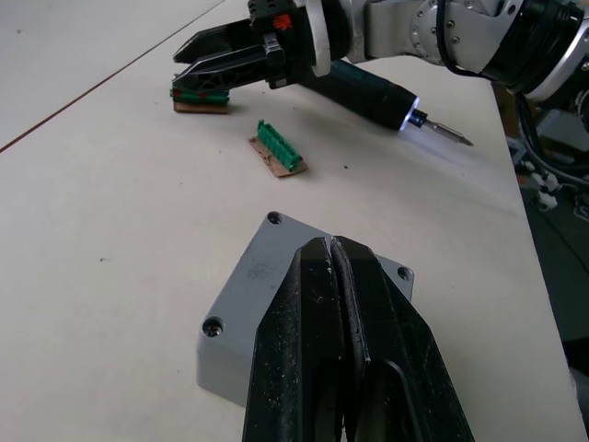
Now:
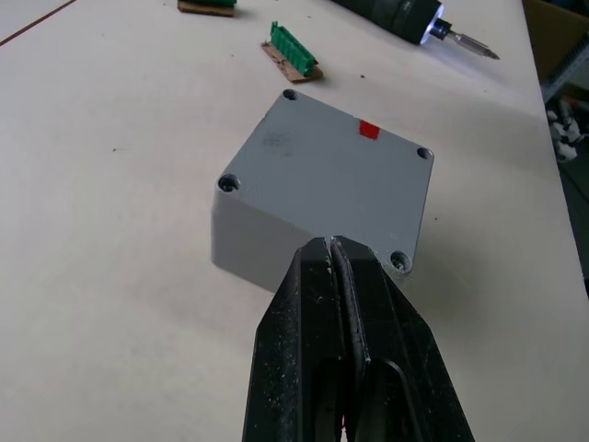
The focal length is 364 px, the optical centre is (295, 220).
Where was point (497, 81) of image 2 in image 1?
[473, 164]
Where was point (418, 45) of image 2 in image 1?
[397, 131]
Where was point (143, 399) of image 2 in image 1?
out of view
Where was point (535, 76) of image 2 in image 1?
[508, 158]
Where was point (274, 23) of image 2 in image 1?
[261, 121]
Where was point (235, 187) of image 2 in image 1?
[219, 328]
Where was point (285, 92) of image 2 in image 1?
[270, 215]
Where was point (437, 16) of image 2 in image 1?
[414, 106]
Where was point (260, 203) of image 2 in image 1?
[245, 346]
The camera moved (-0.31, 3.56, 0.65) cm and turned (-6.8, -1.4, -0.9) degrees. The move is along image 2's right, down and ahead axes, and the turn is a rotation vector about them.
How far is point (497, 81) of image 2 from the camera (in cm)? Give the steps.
Match in image 1: (473, 164)
Lens distortion: small
Without the rotation = (473, 164) rotated by (6.8, 1.4, 0.9) degrees = (490, 121)
Shift in y = 121 - 81 = 40 px
Pixels from centre = 121 - 220 = -99 px
Depth = (focal length × move down - pixels from centre × move ahead) / shift = (364 × 3.56 - (-99) × 0.65) / 40 = (1295.84 - (-64.35)) / 40 = 1360.19 / 40 = 34.0 cm
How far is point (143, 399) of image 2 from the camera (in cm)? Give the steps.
Match in image 1: out of view, so can't triangulate
Estimated depth ≈ 13.5 cm
